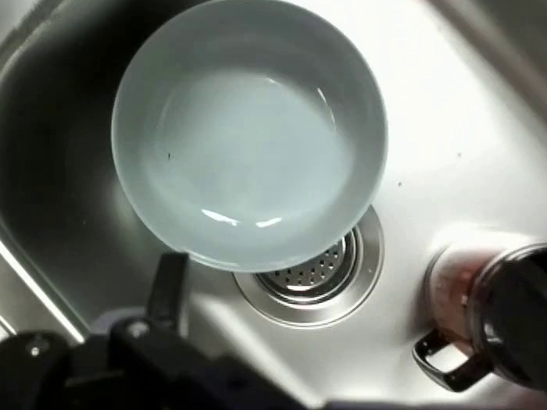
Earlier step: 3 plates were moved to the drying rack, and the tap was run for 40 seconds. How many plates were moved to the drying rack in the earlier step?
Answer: In the earlier step, 3 plates were moved to the drying rack.
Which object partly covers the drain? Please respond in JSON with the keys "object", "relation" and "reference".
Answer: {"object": "bowl", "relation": "partly over", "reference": "drain"}
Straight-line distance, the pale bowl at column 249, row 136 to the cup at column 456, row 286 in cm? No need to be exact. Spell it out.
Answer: eighteen centimetres
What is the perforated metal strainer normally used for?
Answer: It is normally used to let water drain away while catching solid scraps.
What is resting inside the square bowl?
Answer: The bowl is round rather than square, and it appears to be empty.
